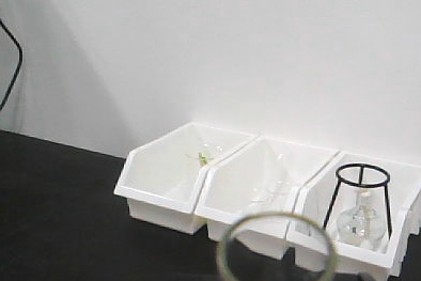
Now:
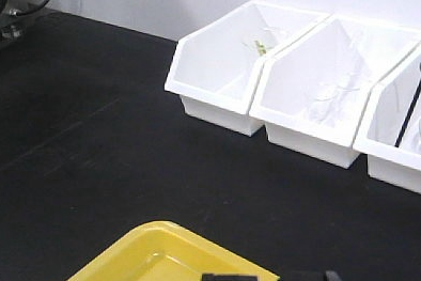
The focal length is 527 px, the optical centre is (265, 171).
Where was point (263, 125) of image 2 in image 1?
[205, 224]
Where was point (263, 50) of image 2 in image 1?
[204, 161]
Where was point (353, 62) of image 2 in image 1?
[277, 174]
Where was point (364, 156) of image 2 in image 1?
[293, 250]
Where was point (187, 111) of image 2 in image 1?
[132, 214]
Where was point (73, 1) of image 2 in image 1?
[13, 121]
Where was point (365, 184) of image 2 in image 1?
[296, 271]
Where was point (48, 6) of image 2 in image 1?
out of view
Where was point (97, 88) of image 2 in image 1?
[42, 195]
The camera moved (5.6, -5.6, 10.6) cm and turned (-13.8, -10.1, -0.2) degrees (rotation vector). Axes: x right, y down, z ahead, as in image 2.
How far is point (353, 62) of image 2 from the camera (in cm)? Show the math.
In image 1: (277, 174)
Lens distortion: small
Corrected for the turn = (277, 174) rotated by (13.8, 10.1, 0.2) degrees = (374, 43)
Disparity in x = 374 - 353 = 21 px
Pixels from centre = 374 - 265 = 109 px
Depth = (focal length * move right - pixels from centre * move ahead) / disparity = (527 * 5.6 - 109 * 10.6) / 21 = (2951.2 - 1155.4) / 21 = 1795.8 / 21 = 85.5 cm
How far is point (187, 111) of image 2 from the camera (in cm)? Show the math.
In image 1: (132, 214)
Lens distortion: small
Corrected for the turn = (132, 214) rotated by (13.8, 10.1, 0.2) degrees = (227, 86)
Disparity in x = 227 - 187 = 40 px
Pixels from centre = 227 - 265 = -38 px
Depth = (focal length * move right - pixels from centre * move ahead) / disparity = (527 * 5.6 - (-38) * 10.6) / 40 = (2951.2 - (-402.8)) / 40 = 3354 / 40 = 83.8 cm
